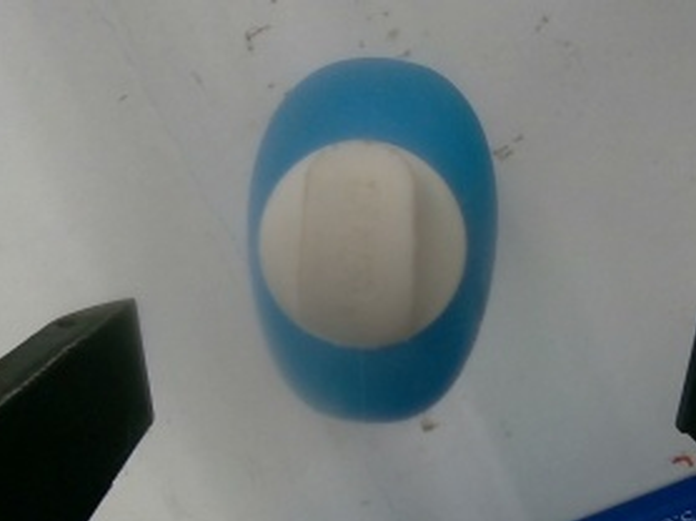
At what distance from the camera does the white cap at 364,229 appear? 8.2cm.
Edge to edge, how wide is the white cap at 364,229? 3.2cm.
